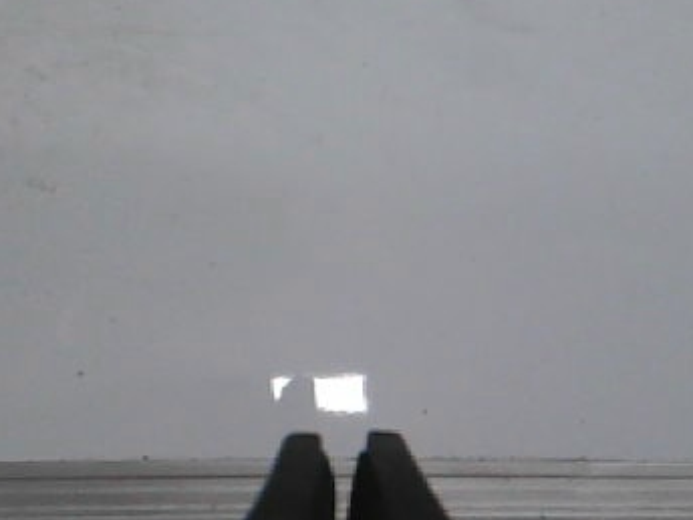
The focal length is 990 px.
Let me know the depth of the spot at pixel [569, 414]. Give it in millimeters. 188 millimeters
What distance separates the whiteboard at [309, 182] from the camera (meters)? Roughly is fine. 0.19 meters
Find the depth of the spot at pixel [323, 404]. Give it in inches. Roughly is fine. 7 inches
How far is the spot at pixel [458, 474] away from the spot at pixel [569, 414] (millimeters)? 25 millimeters
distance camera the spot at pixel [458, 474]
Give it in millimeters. 181 millimeters
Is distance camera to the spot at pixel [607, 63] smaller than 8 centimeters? nope
